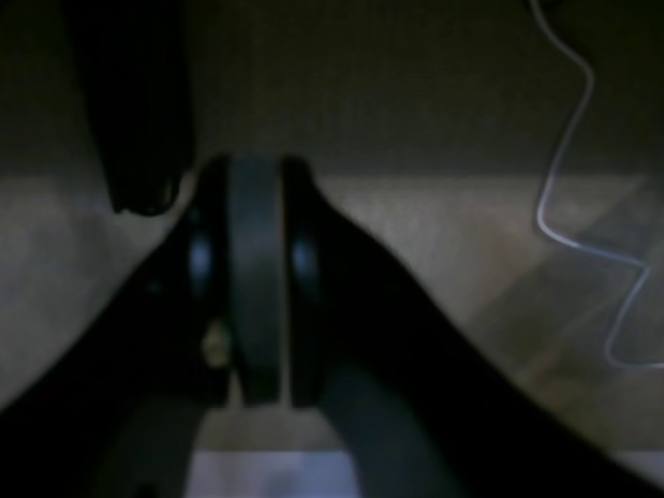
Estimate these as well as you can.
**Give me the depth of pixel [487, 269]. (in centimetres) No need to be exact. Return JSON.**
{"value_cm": 93}

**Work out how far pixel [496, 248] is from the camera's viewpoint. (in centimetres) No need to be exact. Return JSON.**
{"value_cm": 91}

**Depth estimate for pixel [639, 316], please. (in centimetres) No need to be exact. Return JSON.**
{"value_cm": 105}

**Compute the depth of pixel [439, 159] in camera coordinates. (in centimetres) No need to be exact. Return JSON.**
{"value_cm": 79}

